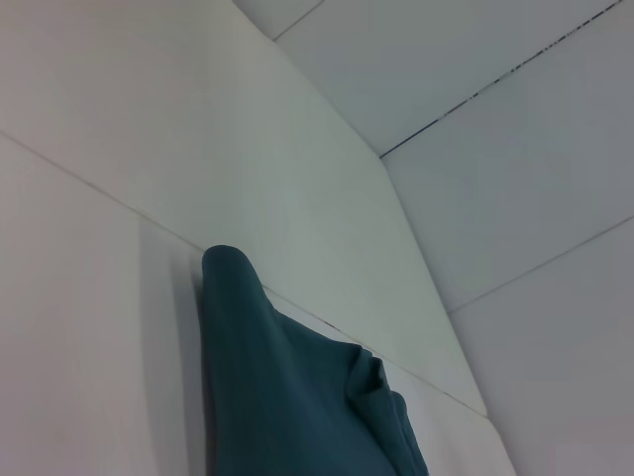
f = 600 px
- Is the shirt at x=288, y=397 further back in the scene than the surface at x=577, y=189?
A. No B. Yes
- A
